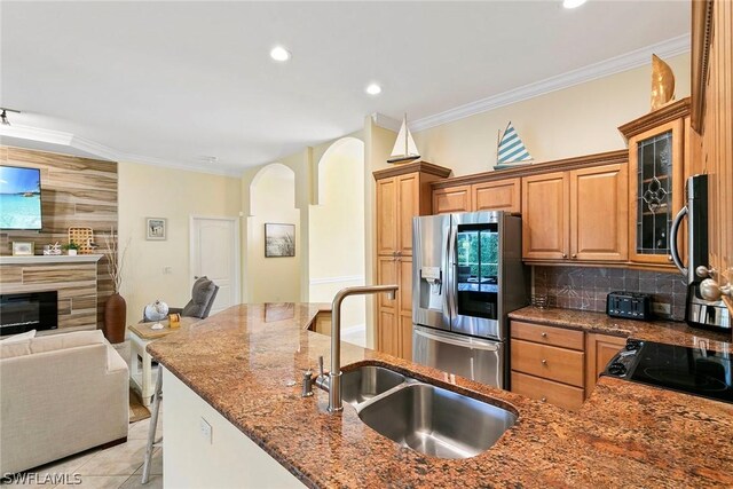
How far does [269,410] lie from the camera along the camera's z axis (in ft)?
3.48

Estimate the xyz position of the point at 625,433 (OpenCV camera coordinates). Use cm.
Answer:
(73, 53, 93)

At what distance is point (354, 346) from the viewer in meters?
1.75

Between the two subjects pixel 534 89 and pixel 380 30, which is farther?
pixel 534 89

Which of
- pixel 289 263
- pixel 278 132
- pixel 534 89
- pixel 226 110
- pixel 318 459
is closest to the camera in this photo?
pixel 318 459

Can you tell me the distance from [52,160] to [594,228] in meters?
6.61

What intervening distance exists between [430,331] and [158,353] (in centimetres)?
214

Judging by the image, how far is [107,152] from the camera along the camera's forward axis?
498 centimetres

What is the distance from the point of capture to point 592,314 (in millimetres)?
2631

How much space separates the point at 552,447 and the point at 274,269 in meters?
6.17

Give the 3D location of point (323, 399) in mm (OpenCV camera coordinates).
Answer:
(-148, 532, 1148)

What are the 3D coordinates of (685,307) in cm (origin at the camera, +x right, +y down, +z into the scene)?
(219, 43, 229)

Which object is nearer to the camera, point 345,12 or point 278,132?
point 345,12

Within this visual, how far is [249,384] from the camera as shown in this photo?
4.13ft

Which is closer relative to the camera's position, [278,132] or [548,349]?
[548,349]

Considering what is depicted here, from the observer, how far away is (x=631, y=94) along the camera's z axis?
257 centimetres

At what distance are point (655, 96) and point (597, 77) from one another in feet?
2.46

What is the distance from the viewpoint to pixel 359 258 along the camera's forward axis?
6184 mm

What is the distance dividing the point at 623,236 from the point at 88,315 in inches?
253

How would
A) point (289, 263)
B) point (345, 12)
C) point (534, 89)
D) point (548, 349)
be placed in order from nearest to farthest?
point (345, 12) < point (548, 349) < point (534, 89) < point (289, 263)

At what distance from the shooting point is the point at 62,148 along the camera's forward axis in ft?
14.8

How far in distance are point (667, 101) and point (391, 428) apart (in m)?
2.50

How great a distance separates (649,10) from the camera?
2053 millimetres
